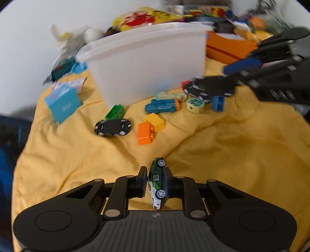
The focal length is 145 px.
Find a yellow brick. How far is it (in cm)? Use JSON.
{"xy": [155, 120], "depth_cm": 23.3}
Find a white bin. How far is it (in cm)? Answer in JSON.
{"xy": [147, 64], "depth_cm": 24.0}
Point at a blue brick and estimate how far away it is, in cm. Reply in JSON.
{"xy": [218, 103], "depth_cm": 23.1}
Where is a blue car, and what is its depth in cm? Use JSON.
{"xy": [162, 105], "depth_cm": 25.4}
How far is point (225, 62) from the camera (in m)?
0.37
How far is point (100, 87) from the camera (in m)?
0.24
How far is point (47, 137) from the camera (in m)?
0.26
